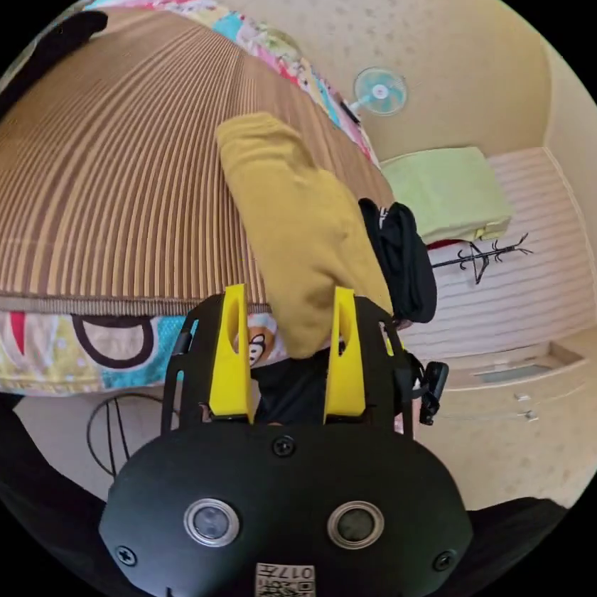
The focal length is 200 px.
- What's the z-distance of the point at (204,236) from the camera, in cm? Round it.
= 18
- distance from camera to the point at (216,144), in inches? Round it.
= 8
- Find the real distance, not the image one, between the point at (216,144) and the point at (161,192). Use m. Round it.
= 0.12
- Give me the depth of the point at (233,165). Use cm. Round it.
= 20
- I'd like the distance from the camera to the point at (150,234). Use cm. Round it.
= 14
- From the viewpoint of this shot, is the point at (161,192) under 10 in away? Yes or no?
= yes
